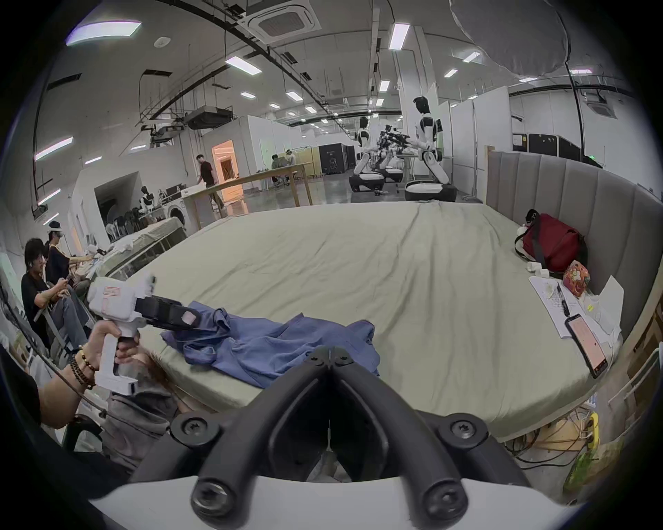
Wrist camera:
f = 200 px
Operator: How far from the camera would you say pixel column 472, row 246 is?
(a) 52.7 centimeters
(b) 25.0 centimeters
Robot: a
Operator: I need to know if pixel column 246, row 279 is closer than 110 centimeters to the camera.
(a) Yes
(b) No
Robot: a
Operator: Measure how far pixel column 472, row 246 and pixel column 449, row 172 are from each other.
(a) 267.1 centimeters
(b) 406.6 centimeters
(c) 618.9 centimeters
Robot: b
